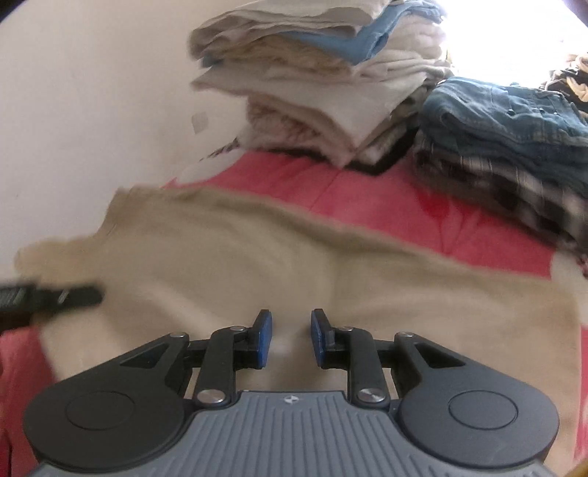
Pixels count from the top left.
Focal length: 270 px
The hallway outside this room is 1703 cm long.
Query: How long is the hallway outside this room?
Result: 1703 cm
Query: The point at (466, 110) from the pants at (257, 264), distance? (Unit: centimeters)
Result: ~23.4 cm.
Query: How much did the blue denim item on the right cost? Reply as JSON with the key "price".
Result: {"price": "cannot tell from the photo"}
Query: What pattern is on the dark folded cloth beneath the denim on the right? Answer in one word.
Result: Checked
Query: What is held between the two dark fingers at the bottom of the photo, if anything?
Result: The fingers are open and not gripping anything, with a beige cloth in front of them.
